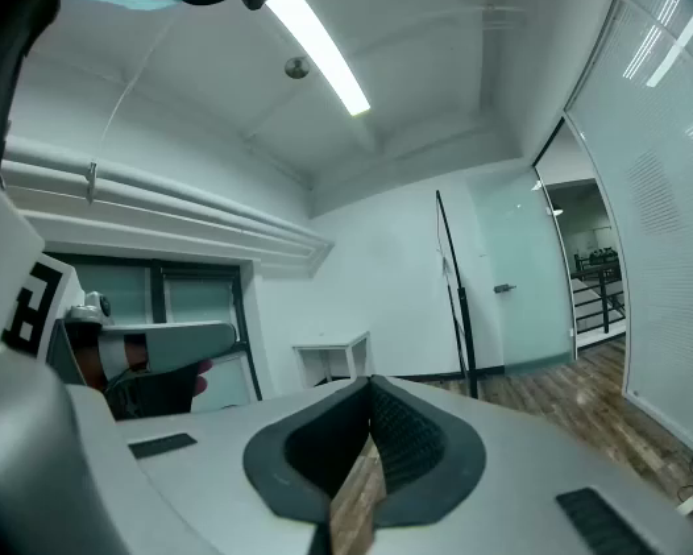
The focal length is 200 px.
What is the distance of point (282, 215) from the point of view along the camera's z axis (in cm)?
263.7

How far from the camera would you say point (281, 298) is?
2.504m

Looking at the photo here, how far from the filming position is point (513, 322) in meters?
1.759

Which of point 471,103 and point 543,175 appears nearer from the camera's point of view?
point 543,175

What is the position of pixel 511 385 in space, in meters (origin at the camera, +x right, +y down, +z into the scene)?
(1.689, 1.138, 1.506)

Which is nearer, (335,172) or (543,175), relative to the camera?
(543,175)

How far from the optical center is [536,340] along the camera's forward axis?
5.271 feet

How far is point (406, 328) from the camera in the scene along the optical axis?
2.368 meters

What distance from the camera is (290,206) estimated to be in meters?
2.811

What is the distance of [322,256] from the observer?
9.850 ft

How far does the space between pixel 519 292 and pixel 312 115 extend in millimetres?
3184

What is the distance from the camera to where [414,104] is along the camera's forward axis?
2037 millimetres

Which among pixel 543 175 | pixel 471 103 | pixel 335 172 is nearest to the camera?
pixel 543 175

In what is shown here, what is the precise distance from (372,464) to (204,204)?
2303 millimetres

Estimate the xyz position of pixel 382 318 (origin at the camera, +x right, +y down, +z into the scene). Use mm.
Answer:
(466, 533, 2520)

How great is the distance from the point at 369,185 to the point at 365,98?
1.393 meters

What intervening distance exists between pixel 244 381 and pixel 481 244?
3179mm

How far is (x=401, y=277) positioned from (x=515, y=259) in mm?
1377

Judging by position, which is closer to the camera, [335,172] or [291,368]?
[291,368]

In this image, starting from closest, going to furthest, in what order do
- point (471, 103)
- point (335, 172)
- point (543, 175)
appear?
point (543, 175) → point (471, 103) → point (335, 172)

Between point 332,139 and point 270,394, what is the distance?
337.0 centimetres

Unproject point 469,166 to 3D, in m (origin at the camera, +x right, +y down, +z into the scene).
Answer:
(1.552, -1.443, 2.083)

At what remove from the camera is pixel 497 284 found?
1.863 meters
